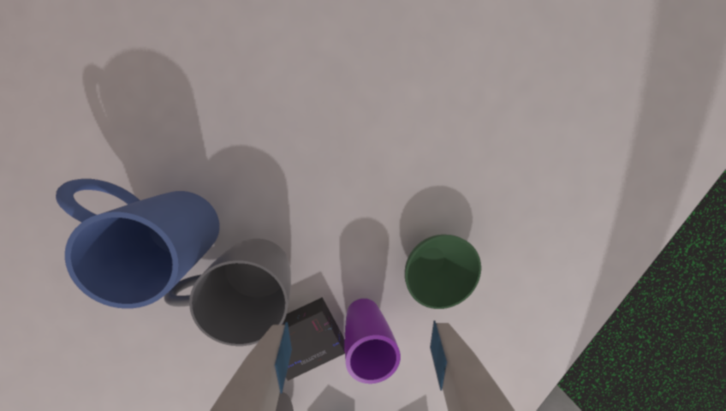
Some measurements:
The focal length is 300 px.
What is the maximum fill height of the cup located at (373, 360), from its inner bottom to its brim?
77 millimetres
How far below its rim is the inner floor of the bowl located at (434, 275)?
37 millimetres
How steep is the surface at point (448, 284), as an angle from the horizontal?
51°
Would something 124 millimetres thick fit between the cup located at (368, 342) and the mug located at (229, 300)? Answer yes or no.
no
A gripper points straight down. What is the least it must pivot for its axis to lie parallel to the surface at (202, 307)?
1°
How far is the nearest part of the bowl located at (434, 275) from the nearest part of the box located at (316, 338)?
95 millimetres
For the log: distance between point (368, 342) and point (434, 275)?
110 millimetres
